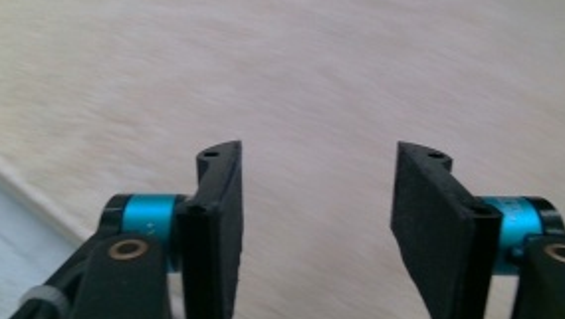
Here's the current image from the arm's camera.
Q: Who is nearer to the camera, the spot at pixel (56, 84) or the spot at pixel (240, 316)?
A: spot at pixel (240, 316)
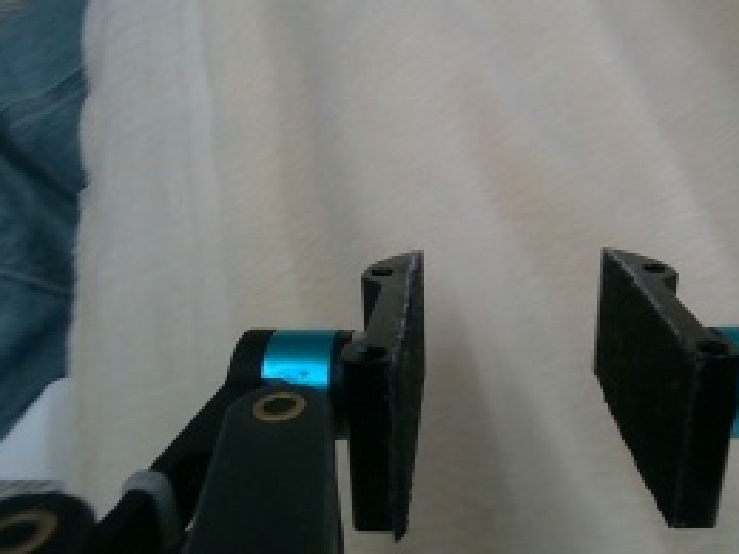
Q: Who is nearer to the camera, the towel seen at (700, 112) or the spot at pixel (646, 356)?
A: spot at pixel (646, 356)
